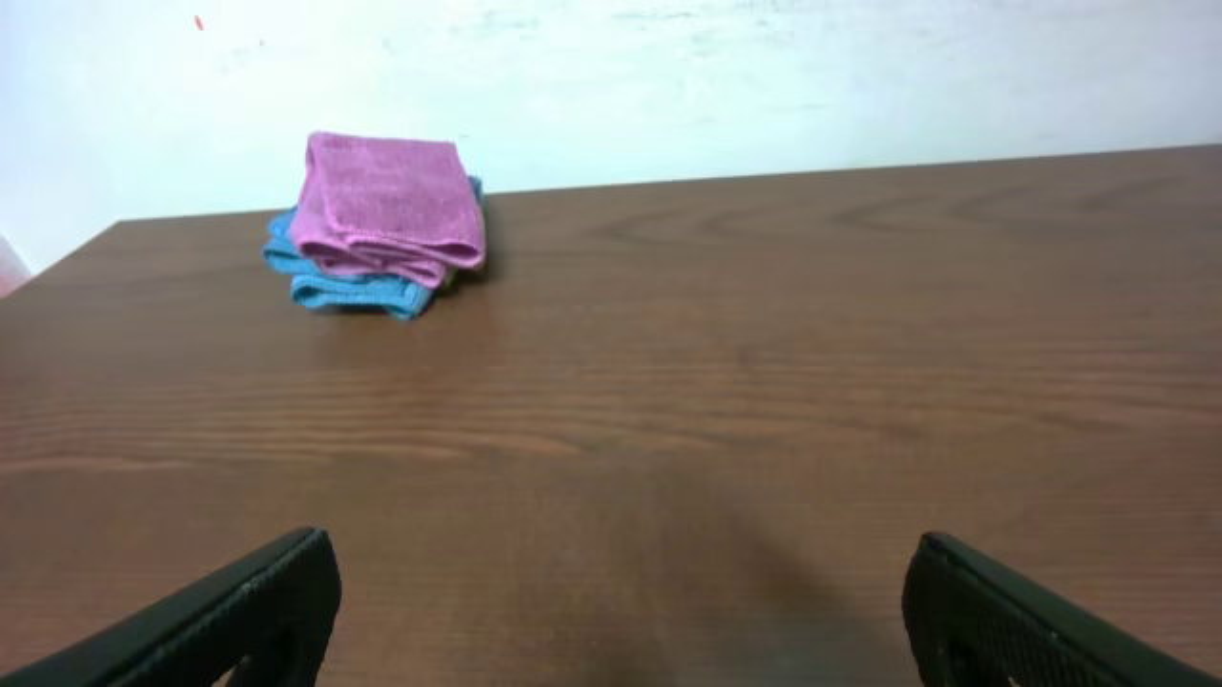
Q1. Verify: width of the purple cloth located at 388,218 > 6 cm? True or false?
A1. true

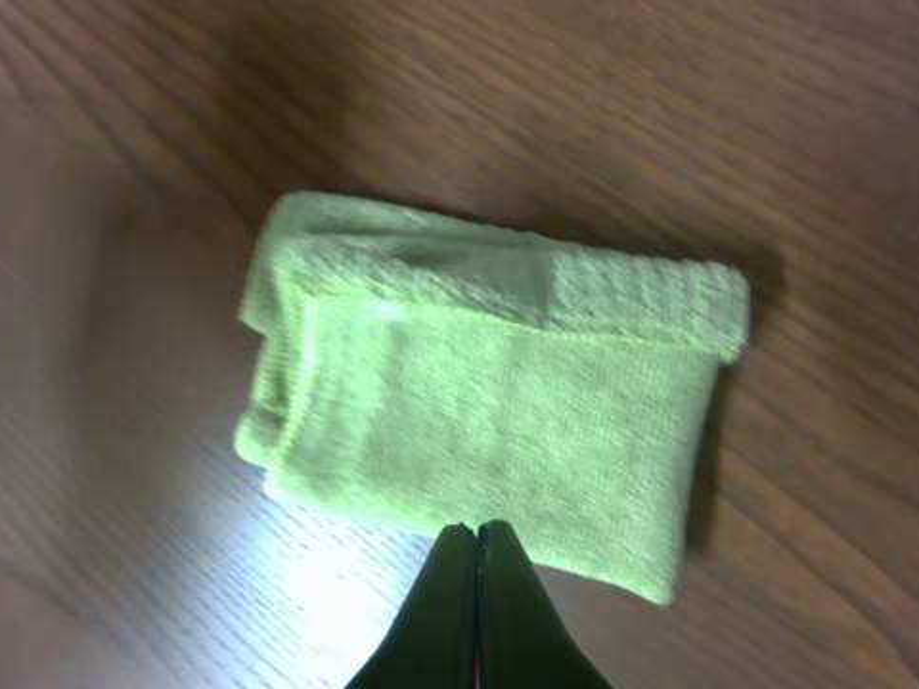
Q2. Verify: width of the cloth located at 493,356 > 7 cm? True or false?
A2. true

